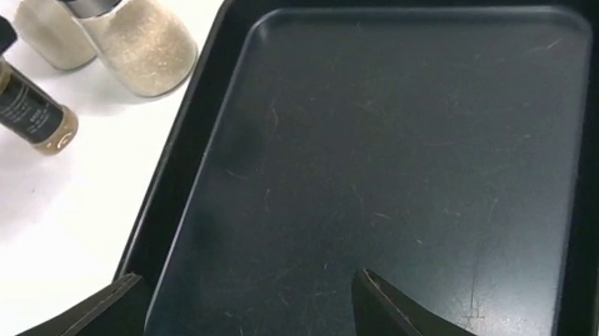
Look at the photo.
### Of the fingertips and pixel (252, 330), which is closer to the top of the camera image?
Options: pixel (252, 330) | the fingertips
the fingertips

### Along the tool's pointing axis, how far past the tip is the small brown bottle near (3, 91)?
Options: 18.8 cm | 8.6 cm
18.8 cm

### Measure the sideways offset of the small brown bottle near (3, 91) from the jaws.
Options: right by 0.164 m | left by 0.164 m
left by 0.164 m

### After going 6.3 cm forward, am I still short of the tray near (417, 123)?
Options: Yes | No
Yes

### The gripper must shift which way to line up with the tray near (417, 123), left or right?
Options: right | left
right

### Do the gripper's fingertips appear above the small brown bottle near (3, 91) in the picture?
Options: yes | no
no

